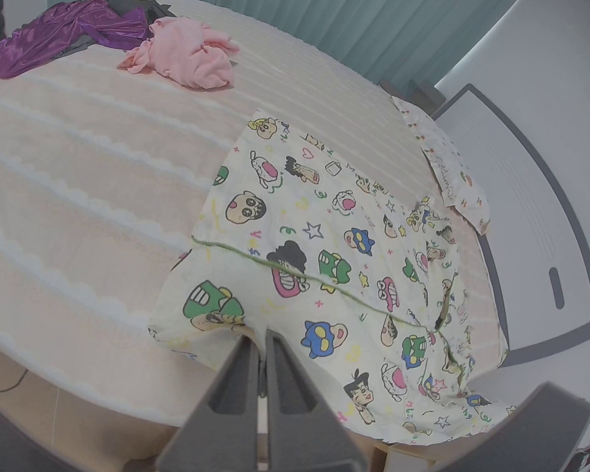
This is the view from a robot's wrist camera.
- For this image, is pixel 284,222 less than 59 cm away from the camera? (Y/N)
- Y.
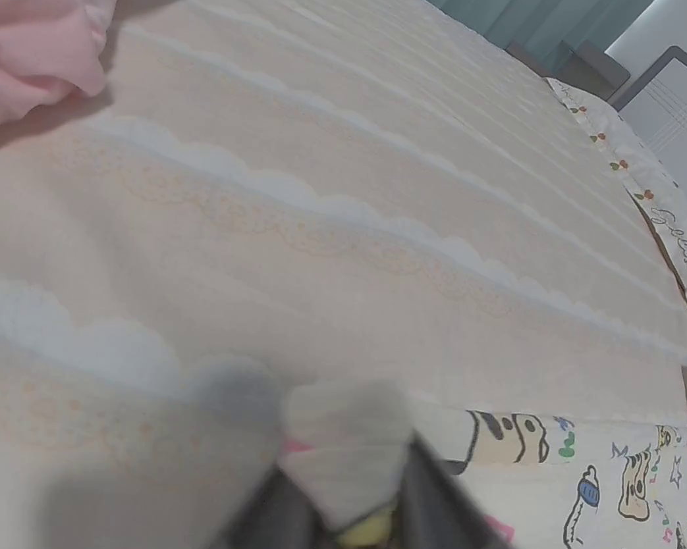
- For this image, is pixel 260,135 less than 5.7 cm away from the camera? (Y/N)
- N.
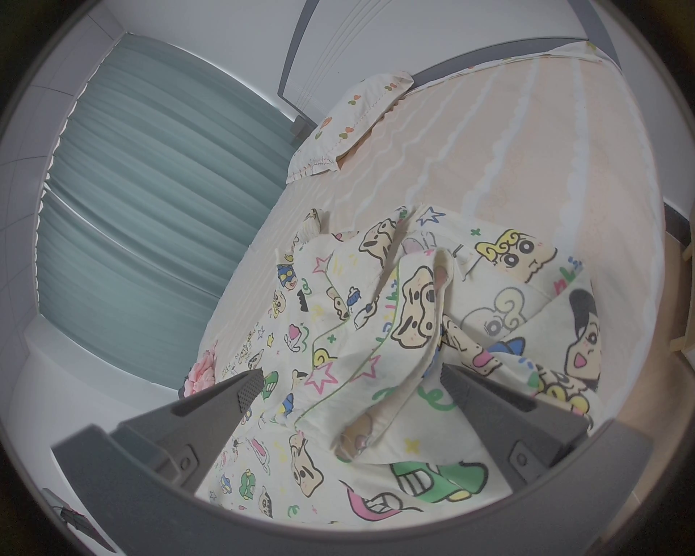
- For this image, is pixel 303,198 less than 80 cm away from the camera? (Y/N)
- Y.
